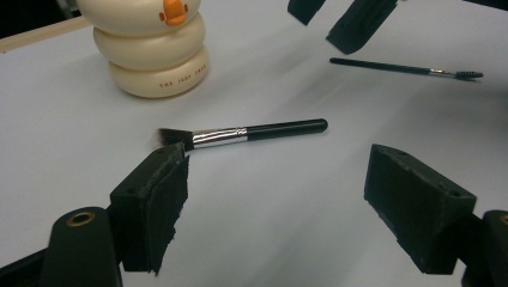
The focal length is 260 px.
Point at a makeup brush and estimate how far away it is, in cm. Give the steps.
Position in the image: (217, 136)
Endpoints: (158, 140), (325, 130)
Size in the image = sqrt((325 - 158)^2 + (140 - 130)^2) = 167 px
Actual size ≈ 14.5 cm
Depth = focal length * actual size / size in the image = 260 * 14.5 / 167 = 22.6 cm
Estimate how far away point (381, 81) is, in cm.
29.5
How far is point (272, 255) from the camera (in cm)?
17.0
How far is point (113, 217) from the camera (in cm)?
6.7
